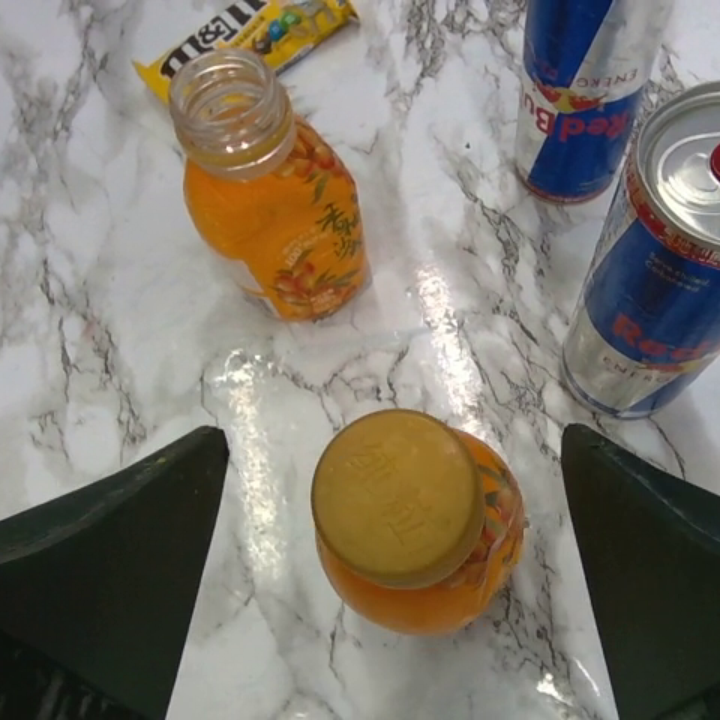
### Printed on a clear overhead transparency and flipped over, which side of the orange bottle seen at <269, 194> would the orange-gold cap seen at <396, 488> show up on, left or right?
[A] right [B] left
B

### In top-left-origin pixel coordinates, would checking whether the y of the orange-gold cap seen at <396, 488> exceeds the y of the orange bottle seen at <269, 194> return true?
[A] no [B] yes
B

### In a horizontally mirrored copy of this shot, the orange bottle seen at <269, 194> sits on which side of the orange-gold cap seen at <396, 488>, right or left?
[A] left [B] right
B

